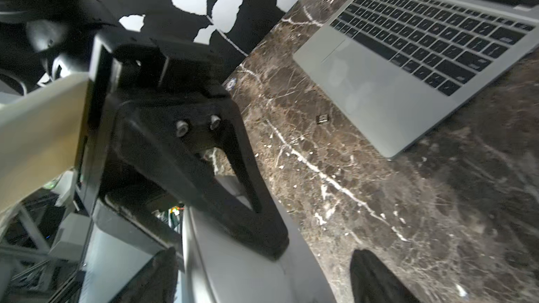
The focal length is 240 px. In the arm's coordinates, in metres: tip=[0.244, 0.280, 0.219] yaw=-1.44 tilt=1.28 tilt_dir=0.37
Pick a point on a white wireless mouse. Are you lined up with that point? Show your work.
White wireless mouse: pixel (255, 295)
Spot straight below the gripper: (262, 258)
Gap right in the image ≈ 0.002 m
Gap up in the image ≈ -0.012 m
Image right, in the arm's axes = (cos(yaw), sin(yaw)) = (cos(-1.44), sin(-1.44)) = (0.130, -0.991)
Image up, in the arm's axes = (-sin(yaw), cos(yaw)) = (0.991, 0.130)
Move = gap right × image right + gap up × image up = 0.002 × (0.130, -0.991) + (-0.012) × (0.991, 0.130) = (-0.012, -0.004) m
New position = tip + move = (0.244, 0.280) + (-0.012, -0.004) = (0.232, 0.276) m
Length of the move = √((-0.012)² + (-0.004)²) = 0.013 m
Lined up (within 0.02 m)? 0.013 < 0.02, so yes
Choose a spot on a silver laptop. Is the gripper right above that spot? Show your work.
Silver laptop: pixel (419, 52)
Spot straight below the gripper: (262, 258)
Gap right in the image ≈ 0.121 m
Gap up in the image ≈ 0.254 m
Image right, in the arm's axes = (cos(yaw), sin(yaw)) = (cos(-1.44), sin(-1.44)) = (0.130, -0.991)
Image up, in the arm's axes = (-sin(yaw), cos(yaw)) = (0.991, 0.130)
Move = gap right × image right + gap up × image up = 0.121 × (0.130, -0.991) + 0.254 × (0.991, 0.130) = (0.267, -0.087) m
New position = tip + move = (0.244, 0.280) + (0.267, -0.087) = (0.511, 0.193) m
Length of the move = √(0.267² + (-0.087)²) = 0.281 m
Lined up (within 0.02 m)? 0.281 ≥ 0.02, so no
